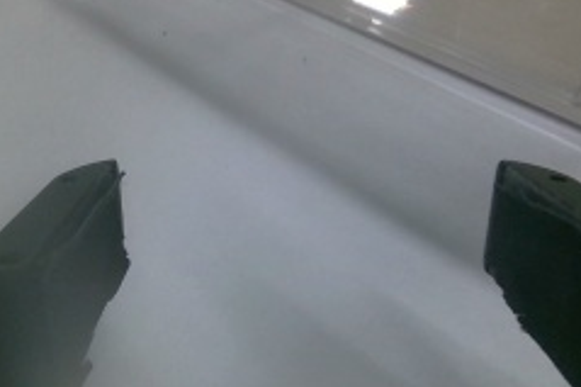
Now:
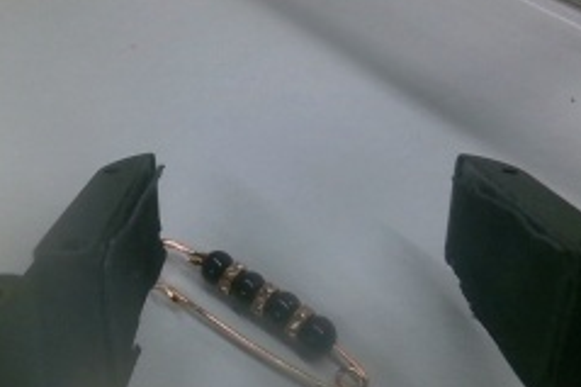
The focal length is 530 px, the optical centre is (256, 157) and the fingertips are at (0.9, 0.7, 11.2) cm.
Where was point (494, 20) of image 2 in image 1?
[479, 135]
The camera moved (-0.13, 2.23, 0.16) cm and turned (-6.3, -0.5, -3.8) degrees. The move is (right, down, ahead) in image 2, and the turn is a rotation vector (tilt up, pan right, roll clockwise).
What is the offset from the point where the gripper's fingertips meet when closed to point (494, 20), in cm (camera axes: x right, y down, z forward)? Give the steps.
In image 1: (479, 135)
Lens distortion: small
Without the rotation = (479, 135) rotated by (6.3, 0.5, 3.8) degrees = (489, 91)
Parallax in y = 91 - 20 = 71 px
Pixels from centre = 91 - 157 = -66 px
Depth = (focal length * move down - pixels from centre * move ahead) / parallax = (530 * 2.23 - (-66) * 0.16) / 71 = (1181.9 - (-10.56)) / 71 = 1192.46 / 71 = 16.8 cm
Right of the camera = (x - centre x) * depth / focal length = (494 - 256) * 16.8 / 530 = 7.5 cm
Down from the camera = (y - centre y) * depth / focal length = (20 - 157) * 16.8 / 530 = -4.3 cm
From the fingertips = (right, down, depth) - fingertips = (7.5, -4.3, 16.8) - (0.9, 0.7, 11.2) = (6.6, -5.0, 5.6) cm
Between the fingers? no
